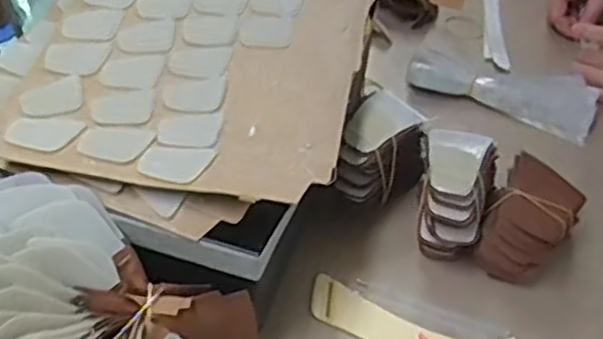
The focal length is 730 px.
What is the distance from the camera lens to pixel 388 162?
61.0 cm

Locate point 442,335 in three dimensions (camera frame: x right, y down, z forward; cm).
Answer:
(11.1, 13.0, 56.8)

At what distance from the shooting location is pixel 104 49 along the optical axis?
572 millimetres

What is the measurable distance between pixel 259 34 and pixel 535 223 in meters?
0.269

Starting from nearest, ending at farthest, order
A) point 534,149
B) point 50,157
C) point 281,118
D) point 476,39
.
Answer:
point 50,157
point 281,118
point 534,149
point 476,39

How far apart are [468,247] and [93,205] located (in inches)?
12.25

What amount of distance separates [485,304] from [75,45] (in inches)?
15.15

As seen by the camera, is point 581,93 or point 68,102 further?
point 581,93

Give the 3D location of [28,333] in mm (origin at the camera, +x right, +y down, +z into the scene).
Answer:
(-162, 97, 424)

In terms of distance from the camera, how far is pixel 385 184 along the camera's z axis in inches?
24.44

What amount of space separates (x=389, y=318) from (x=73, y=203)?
260mm

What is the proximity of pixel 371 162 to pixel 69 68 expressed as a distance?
249 mm

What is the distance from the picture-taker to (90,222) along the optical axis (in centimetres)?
47.0

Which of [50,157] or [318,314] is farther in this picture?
[318,314]

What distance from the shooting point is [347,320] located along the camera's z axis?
56.6cm

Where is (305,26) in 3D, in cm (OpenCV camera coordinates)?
(0.4, -11.8, 61.2)

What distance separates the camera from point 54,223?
0.464 meters

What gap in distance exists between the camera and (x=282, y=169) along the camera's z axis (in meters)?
0.486

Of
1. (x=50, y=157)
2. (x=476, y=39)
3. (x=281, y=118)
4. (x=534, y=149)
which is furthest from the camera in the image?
(x=476, y=39)

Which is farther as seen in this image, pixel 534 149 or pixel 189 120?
pixel 534 149

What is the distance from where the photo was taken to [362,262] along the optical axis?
612 millimetres

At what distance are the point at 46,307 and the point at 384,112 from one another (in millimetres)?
327

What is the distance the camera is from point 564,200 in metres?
0.617
